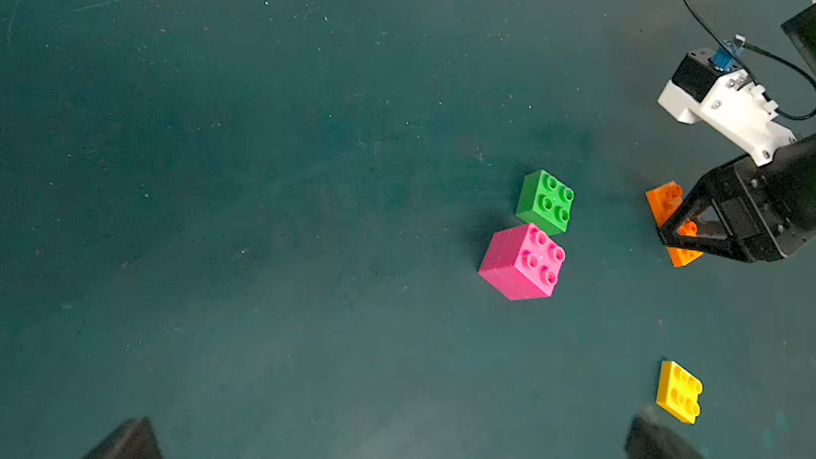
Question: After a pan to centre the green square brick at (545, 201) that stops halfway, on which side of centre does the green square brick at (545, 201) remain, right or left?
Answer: right

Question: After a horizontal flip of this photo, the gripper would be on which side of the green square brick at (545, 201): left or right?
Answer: right

